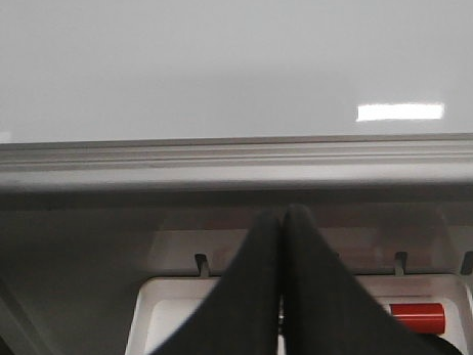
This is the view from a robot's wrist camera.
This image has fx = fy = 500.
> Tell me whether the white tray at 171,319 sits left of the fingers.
Yep.
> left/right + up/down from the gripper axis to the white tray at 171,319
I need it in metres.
0.07 metres to the left; 0.15 metres down.
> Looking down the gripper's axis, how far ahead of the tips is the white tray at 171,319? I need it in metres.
0.14 metres.
